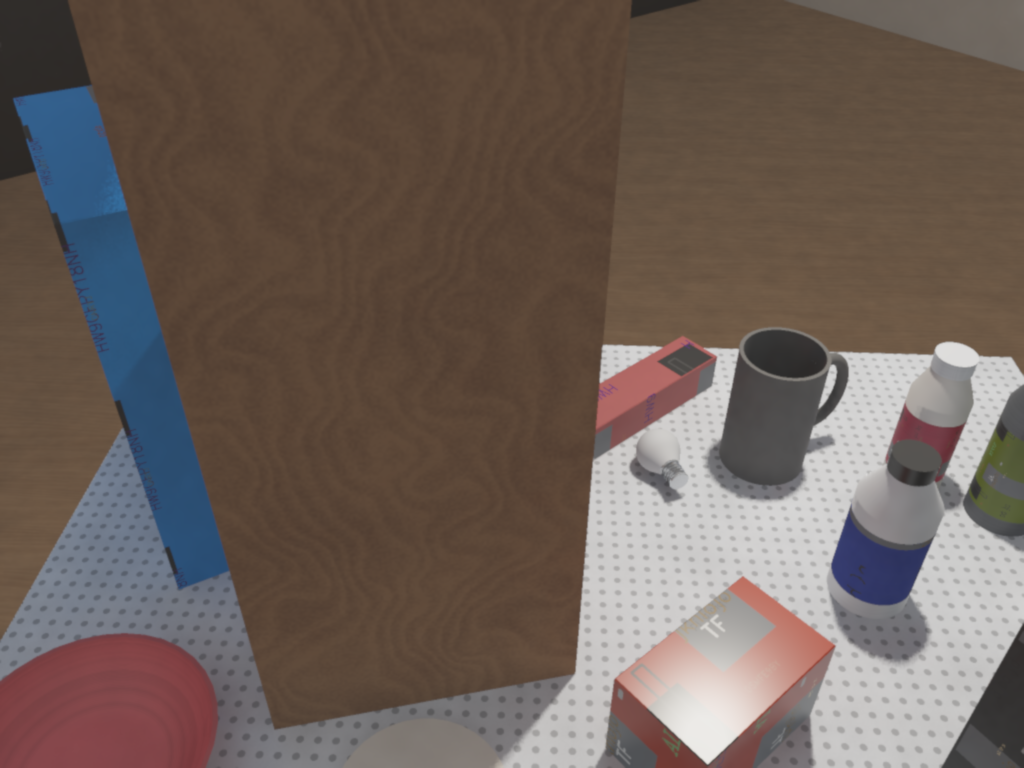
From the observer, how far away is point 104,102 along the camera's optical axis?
32.3cm

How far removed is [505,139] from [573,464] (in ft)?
0.61

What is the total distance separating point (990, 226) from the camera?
236.6cm

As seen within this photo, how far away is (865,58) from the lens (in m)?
3.35

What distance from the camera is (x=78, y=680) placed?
0.58 m

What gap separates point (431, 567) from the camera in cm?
51.0

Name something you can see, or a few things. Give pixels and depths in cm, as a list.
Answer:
- bottle (888, 532): 59.1 cm
- box (122, 320): 52.2 cm

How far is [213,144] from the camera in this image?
1.116 feet

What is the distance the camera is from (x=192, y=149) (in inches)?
13.38

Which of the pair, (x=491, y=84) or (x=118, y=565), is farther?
(x=118, y=565)

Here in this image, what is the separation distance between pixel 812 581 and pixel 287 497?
0.40 meters

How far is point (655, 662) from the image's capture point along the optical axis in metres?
0.53

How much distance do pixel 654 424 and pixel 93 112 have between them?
494 mm

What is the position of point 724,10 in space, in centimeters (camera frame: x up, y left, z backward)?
(154.4, -87.9, -379.6)

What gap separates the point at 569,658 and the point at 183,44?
0.43 metres

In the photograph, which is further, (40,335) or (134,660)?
(40,335)

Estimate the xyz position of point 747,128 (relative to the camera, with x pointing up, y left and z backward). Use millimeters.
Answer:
(793, -731, -2849)

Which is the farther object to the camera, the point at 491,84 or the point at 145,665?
the point at 145,665
